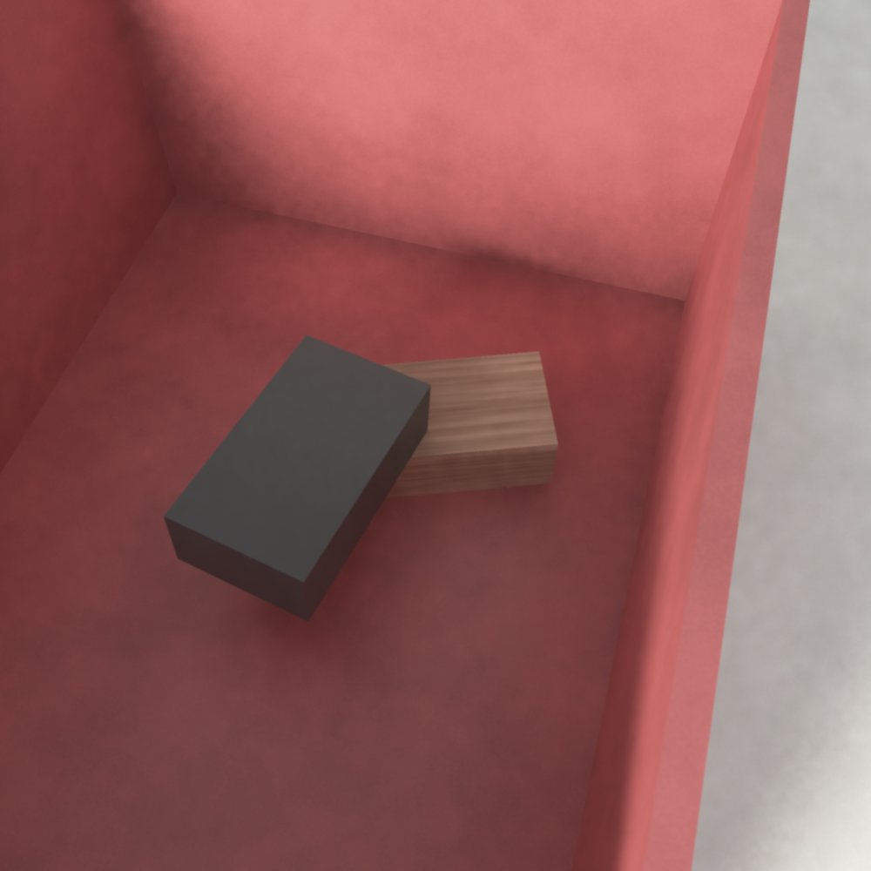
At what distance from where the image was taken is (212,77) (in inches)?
17.78

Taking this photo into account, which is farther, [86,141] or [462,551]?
[86,141]

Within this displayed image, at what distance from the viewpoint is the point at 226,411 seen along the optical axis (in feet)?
1.468

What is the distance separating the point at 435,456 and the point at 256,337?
13.0cm

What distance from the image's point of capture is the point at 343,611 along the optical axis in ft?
1.288

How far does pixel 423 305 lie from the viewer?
1.582ft

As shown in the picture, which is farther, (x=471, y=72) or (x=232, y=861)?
(x=471, y=72)

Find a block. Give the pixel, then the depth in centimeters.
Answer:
[300,476], 34.8 centimeters

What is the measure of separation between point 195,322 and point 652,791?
35.0 centimetres

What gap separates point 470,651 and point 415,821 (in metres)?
0.068

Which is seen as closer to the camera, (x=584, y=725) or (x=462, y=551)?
(x=584, y=725)

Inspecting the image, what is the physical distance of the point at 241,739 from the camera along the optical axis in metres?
0.364

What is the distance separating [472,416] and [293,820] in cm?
17.3

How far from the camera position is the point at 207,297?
48.6 centimetres

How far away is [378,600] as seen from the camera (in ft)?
1.297

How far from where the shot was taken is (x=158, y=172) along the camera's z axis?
0.502m

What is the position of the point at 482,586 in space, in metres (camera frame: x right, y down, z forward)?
(0.020, 0.063, 0.398)

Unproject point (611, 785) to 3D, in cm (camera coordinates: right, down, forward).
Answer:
(5.1, 10.2, 27.6)
